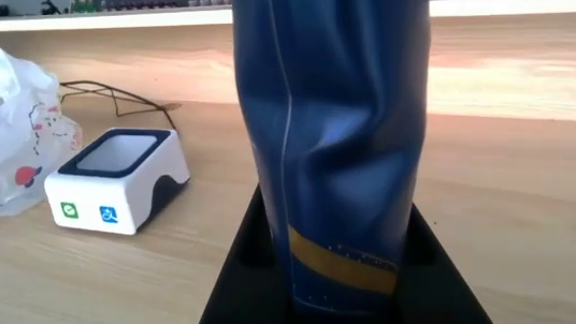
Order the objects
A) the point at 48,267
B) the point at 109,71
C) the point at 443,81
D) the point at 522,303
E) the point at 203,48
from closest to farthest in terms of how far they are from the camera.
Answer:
the point at 522,303 < the point at 48,267 < the point at 443,81 < the point at 203,48 < the point at 109,71

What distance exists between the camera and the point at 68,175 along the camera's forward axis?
1.130ft

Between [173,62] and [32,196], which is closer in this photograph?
[32,196]

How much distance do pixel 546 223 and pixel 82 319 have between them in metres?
0.402

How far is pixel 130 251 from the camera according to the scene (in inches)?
12.90

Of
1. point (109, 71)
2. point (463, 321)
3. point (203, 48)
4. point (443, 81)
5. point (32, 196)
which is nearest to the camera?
point (463, 321)

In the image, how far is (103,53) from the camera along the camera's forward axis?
29.76 inches

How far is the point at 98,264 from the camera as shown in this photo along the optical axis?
31.7 centimetres

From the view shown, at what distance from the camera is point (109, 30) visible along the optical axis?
720mm

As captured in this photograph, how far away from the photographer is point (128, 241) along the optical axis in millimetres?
340

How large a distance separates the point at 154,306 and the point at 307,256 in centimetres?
25.1

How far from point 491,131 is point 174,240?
0.433 meters

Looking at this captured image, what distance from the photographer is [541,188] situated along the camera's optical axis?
357mm

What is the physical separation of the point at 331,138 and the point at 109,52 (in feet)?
2.702

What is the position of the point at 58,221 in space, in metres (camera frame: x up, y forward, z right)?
(-0.061, 0.361, -0.233)

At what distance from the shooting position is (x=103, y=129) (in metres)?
0.640

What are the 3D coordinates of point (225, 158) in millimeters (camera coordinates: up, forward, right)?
(4, 486, -86)

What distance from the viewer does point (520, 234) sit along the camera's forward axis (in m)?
0.303

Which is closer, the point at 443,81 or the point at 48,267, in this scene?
the point at 48,267

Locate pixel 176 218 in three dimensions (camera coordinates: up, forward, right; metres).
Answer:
(-0.059, 0.368, -0.116)

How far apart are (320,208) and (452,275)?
0.038 meters

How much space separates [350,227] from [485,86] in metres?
0.533

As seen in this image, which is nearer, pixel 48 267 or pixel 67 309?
pixel 67 309
